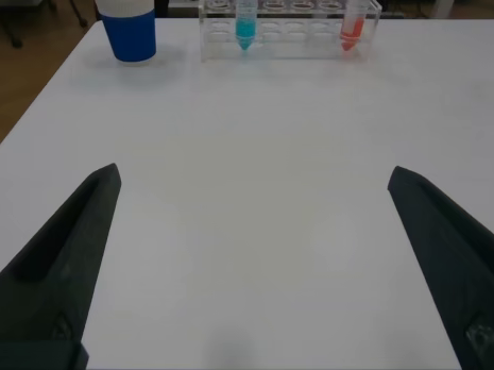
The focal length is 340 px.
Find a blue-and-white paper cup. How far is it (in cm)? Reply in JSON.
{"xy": [129, 17], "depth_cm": 42.4}
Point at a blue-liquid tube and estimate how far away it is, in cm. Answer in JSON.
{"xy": [247, 31], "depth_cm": 46.1}
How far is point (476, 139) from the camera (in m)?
0.365
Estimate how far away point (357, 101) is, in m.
0.417
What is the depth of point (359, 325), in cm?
22.7
